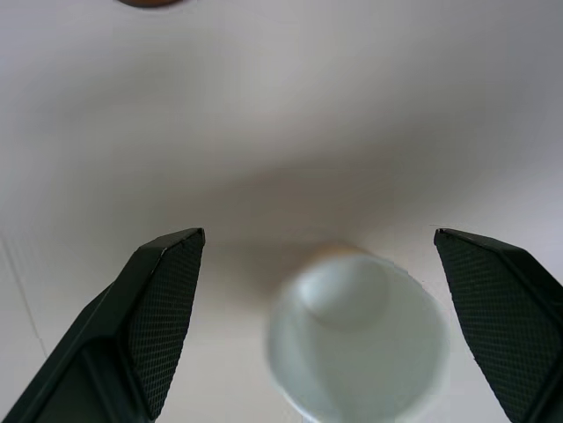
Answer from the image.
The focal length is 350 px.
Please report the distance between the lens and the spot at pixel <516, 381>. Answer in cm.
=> Depth: 6.9 cm.
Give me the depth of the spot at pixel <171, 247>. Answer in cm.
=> Around 7.8 cm.
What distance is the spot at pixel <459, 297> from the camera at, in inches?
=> It's roughly 3.6 in from the lens.
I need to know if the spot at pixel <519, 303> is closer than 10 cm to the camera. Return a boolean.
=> true
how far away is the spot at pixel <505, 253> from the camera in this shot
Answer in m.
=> Around 0.074 m.
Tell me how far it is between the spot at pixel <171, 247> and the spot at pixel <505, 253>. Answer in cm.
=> Roughly 7.3 cm.
